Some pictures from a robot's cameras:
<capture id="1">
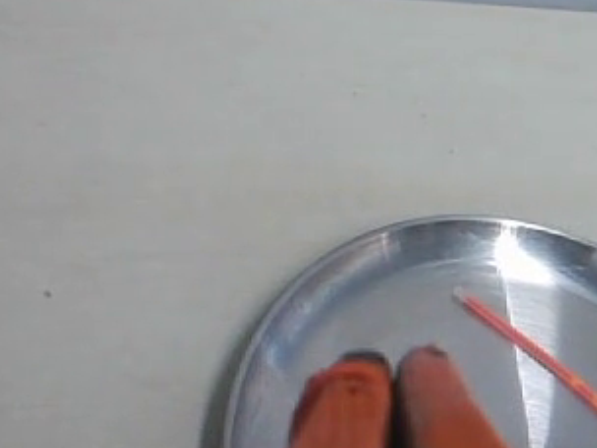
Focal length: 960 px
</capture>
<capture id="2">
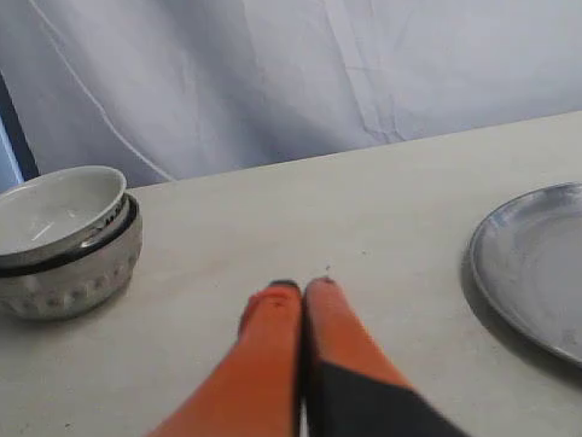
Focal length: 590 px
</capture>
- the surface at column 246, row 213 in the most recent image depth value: 60.6 centimeters
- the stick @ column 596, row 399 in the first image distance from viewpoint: 42.9 centimeters
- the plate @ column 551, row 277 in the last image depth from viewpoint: 44.7 centimeters
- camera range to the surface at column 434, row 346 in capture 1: 43.1 centimeters
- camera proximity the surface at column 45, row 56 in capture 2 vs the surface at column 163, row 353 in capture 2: The surface at column 163, row 353 in capture 2
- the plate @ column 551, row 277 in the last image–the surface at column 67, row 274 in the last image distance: 35.4 centimeters
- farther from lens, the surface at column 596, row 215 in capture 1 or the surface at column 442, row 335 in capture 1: The surface at column 596, row 215 in capture 1
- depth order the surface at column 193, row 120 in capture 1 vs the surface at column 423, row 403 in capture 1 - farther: The surface at column 193, row 120 in capture 1
